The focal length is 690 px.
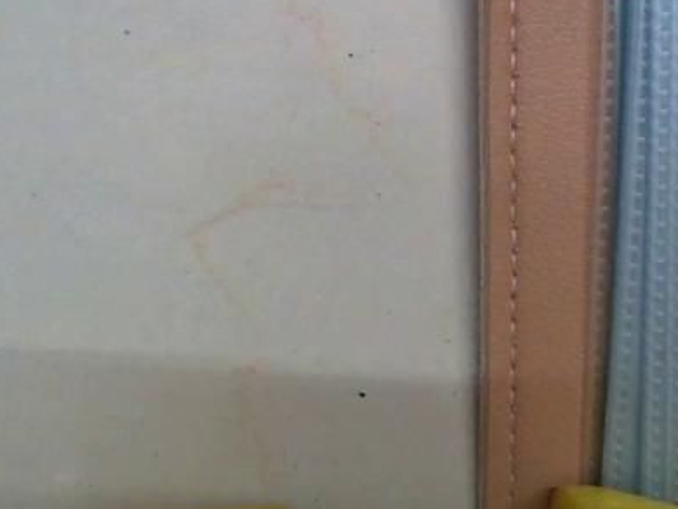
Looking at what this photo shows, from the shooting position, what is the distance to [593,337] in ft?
0.245

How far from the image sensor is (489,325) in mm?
74

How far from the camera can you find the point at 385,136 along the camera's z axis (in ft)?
0.239

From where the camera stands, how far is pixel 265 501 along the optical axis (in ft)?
0.258

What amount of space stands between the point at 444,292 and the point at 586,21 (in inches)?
1.29

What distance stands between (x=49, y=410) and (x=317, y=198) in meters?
0.037

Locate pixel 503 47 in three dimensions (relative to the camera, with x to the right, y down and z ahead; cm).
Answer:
(1.7, -2.2, 7.0)

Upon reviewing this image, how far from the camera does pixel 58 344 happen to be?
2.99 inches

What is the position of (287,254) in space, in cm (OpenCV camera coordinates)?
(-0.5, 0.0, 7.5)

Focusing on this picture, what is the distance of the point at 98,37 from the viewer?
2.82 inches

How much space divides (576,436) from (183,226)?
5.0cm

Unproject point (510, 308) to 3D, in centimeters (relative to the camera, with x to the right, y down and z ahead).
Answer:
(1.9, 0.6, 7.4)

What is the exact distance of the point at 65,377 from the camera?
0.076 metres

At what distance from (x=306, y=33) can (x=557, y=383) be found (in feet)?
0.154

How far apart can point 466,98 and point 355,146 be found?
1.3cm

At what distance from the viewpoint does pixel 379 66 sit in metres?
0.072

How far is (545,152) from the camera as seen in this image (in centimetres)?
7.2

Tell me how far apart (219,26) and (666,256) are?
0.176ft
